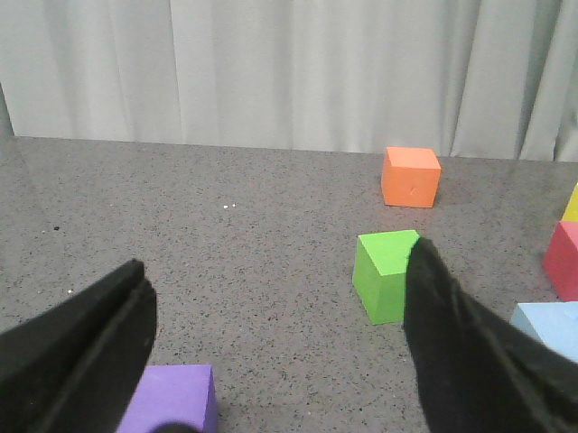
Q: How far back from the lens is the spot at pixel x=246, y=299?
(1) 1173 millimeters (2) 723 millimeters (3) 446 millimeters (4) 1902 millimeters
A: (3)
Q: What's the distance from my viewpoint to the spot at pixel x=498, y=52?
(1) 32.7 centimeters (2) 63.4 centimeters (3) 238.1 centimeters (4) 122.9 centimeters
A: (2)
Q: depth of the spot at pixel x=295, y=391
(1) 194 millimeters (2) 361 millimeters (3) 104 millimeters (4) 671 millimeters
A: (2)
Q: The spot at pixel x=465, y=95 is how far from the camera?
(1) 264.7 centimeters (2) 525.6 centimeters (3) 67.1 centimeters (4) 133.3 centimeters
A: (3)
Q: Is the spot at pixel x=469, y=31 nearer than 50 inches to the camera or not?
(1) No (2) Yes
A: (2)
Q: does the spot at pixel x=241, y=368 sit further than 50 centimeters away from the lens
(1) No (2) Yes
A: (1)
